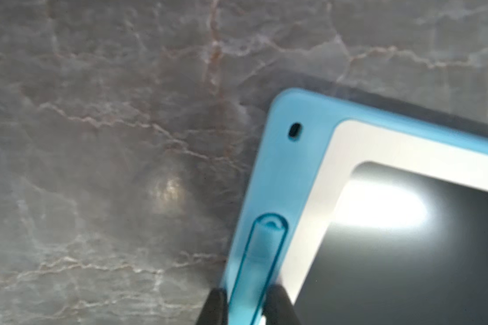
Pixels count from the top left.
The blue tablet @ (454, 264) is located 7 cm from the end effector's fingertips.
